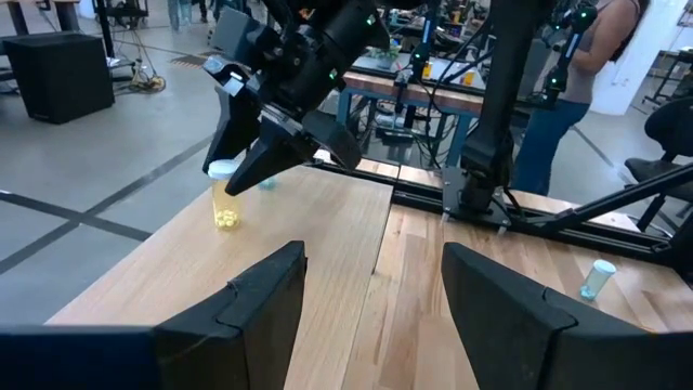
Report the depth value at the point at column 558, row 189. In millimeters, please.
About 2591 millimeters.
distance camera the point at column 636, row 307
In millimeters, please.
The point at column 636, row 307 sits about 521 millimeters away.
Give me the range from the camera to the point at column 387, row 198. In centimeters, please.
41 centimeters or so.
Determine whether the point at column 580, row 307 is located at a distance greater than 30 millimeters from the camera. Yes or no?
Yes.
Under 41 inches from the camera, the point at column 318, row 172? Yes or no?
Yes.
